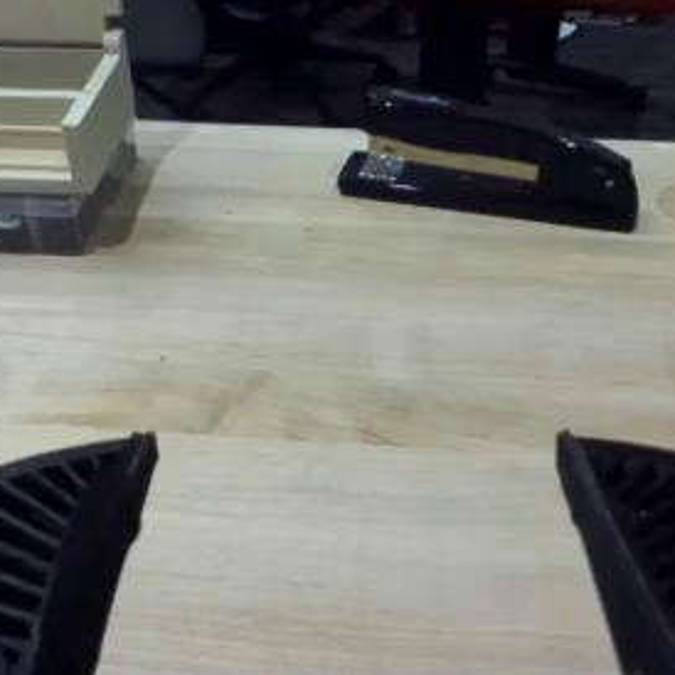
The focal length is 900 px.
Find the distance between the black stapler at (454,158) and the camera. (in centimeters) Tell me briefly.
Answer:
The distance between the lens and the black stapler at (454,158) is 54.9 cm.
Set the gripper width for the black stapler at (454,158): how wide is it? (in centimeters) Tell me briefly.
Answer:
The real width of the black stapler at (454,158) is roughly 5.7 cm.
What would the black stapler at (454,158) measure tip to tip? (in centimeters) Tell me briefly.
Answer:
The overall length of the black stapler at (454,158) works out to 15.8 cm.
